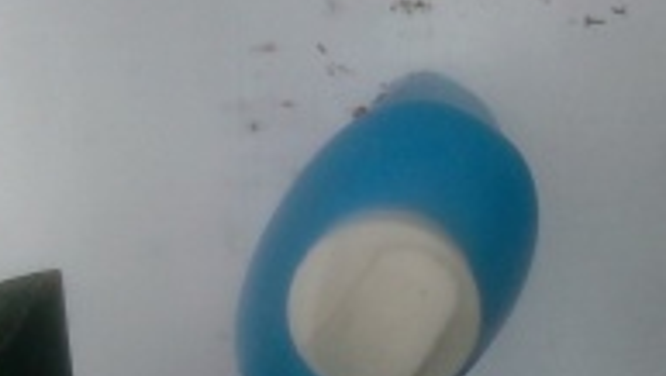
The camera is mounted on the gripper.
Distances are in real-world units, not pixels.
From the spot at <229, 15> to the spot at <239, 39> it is 1.0 centimetres.
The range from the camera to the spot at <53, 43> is 32.1 centimetres.
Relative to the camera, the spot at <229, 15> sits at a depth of 31.1 centimetres.
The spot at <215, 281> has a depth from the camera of 32.8 centimetres.
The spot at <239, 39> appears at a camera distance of 31.2 centimetres.
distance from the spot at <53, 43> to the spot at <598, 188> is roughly 23.4 centimetres
